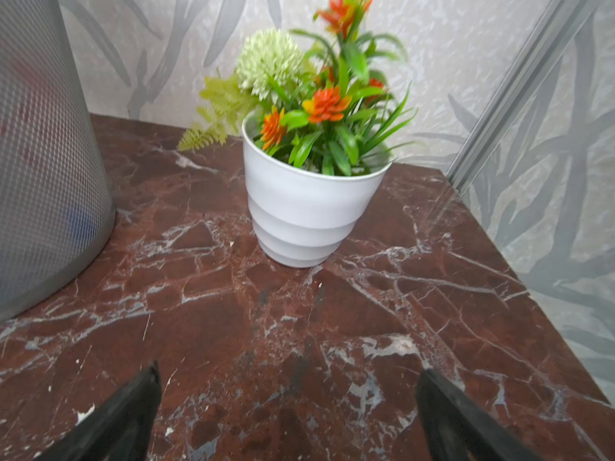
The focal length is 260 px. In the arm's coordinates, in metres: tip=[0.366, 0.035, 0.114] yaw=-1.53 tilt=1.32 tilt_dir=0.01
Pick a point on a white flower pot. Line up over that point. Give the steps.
White flower pot: at (304, 216)
Spot straight below the gripper: (260, 452)
Offset right in the image ≈ 0.021 m
Offset up in the image ≈ 0.124 m
Image right, in the arm's axes = (cos(yaw), sin(yaw)) = (cos(-1.53), sin(-1.53)) = (0.041, -0.999)
Image up, in the arm's axes = (-sin(yaw), cos(yaw)) = (0.999, 0.041)
Move = offset right * image right + offset up * image up = 0.021 * (0.041, -0.999) + 0.124 * (0.999, 0.041) = (0.125, -0.016) m
Target = tip + move = (0.366, 0.035) + (0.125, -0.016) = (0.491, 0.019) m
Distance to move = sqrt(0.125^2 + (-0.016)^2) = 0.126 m
Lined up to begin with (within 0.02 m)? 0.126 >= 0.02, so no
